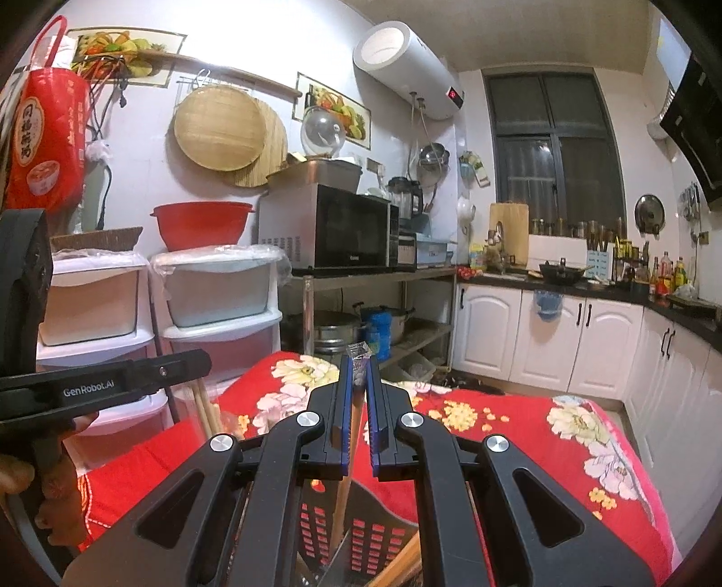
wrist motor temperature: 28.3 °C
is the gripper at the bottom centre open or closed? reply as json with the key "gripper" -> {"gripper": "closed"}
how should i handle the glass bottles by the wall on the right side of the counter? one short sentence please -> grip them gently but firmly and keep them upright so they don't spill or break.
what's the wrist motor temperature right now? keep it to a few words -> 28.3 °C
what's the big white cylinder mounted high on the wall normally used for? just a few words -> heating water
How far from the camera would you say point (517,331) is? Give it in inches. Roughly is fine. -> 57
Along the viewing direction, how far away is point (396,419)? Give it in inches. Roughly is fine. -> 3
The microwave seen at (334,230) or the cluttered counter seen at (564,316), farther from camera? -> cluttered counter
How distant is point (519,151) from the microwave seen at (334,230)? Give it in inches. Roughly is fine. -> 82
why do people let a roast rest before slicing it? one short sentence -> resting lets the juices settle back into the meat so fewer run out when you cut it.
